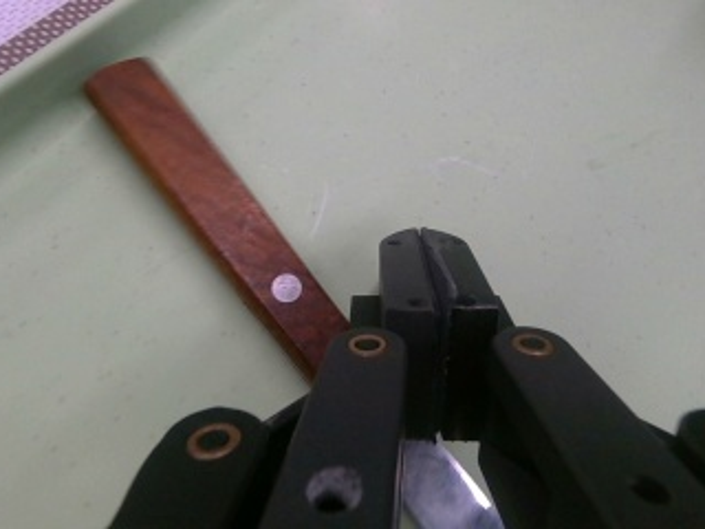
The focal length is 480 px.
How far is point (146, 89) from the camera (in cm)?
10.9
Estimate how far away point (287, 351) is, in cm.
10.2
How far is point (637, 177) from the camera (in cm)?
14.7
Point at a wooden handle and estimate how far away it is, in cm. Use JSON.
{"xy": [144, 113], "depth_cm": 10.6}
